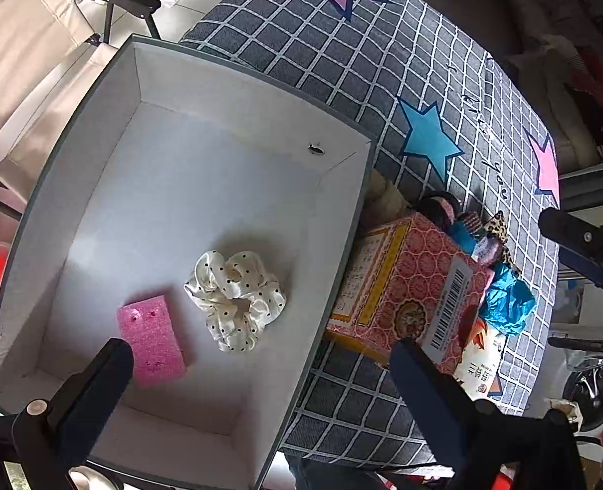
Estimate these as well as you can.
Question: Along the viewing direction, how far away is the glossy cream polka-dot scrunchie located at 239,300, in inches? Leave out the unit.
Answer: 9.4

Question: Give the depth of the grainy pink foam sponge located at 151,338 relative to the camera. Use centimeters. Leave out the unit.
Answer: 21.6

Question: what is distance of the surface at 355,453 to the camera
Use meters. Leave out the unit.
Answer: 0.290

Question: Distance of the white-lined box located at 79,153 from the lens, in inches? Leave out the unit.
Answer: 6.7

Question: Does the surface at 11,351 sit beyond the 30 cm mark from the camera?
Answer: No.

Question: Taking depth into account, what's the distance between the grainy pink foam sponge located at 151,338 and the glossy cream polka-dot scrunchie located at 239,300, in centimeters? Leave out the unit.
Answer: 7.9

